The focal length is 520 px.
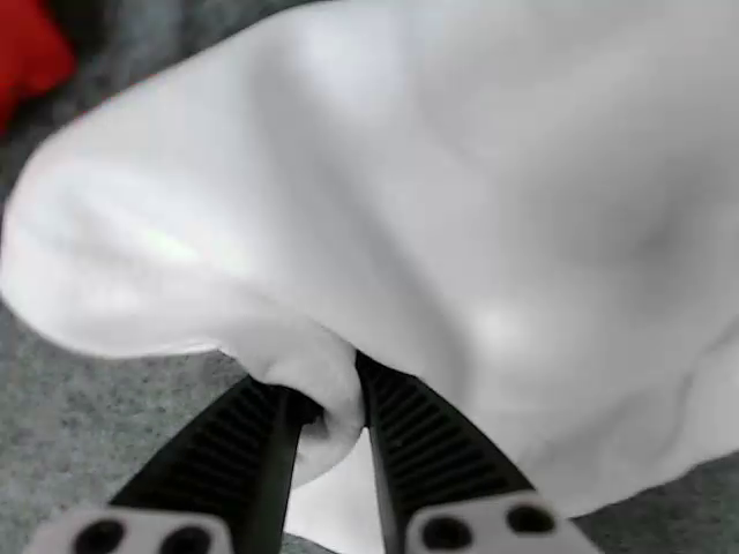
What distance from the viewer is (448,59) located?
127 mm

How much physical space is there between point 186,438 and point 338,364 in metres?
0.039

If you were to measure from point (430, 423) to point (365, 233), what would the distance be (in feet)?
0.171

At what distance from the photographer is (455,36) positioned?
0.125 m

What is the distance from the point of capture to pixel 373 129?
13.2cm

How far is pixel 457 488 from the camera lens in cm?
9.1

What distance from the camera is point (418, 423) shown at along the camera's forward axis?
0.357ft

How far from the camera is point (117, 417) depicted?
159 millimetres

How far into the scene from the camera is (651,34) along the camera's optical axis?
0.126 meters

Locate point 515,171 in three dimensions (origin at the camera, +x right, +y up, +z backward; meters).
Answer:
(0.041, 0.025, -0.134)

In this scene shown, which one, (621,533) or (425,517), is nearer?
(425,517)

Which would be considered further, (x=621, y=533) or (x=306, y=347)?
(x=621, y=533)

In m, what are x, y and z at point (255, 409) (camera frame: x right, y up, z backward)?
(-0.021, -0.029, -0.112)

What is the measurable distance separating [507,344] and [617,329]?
3.0 centimetres

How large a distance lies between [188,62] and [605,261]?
0.383ft

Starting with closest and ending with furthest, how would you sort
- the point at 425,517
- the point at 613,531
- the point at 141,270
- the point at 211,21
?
1. the point at 425,517
2. the point at 211,21
3. the point at 141,270
4. the point at 613,531

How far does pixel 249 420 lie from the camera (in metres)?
0.109

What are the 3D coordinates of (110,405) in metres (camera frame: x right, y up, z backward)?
(-0.073, -0.040, -0.157)

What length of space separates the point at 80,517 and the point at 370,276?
0.082 m

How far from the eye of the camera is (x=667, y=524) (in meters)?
0.180

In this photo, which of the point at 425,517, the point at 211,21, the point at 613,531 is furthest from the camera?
the point at 613,531

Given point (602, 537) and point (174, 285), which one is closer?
point (174, 285)

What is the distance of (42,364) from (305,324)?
0.257 feet
